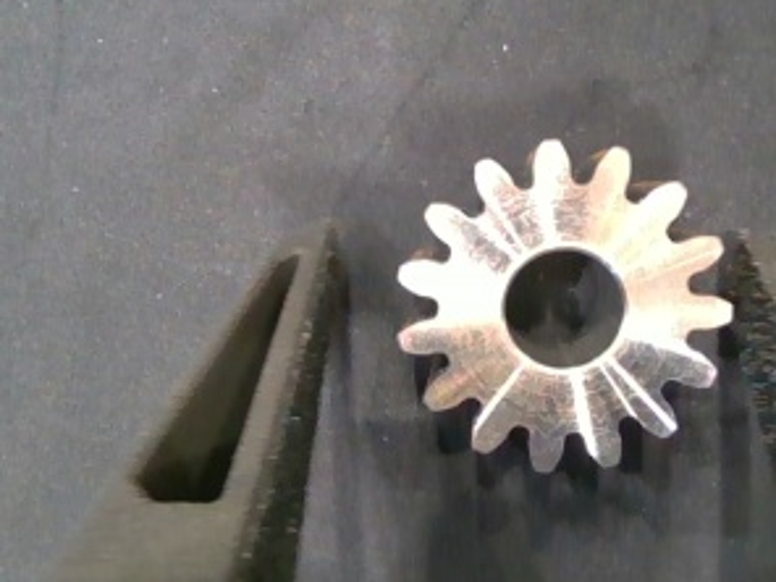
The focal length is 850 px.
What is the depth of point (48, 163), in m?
0.13
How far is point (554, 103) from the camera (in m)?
0.13
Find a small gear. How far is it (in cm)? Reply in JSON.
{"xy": [570, 315], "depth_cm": 12.9}
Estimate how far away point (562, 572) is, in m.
0.14
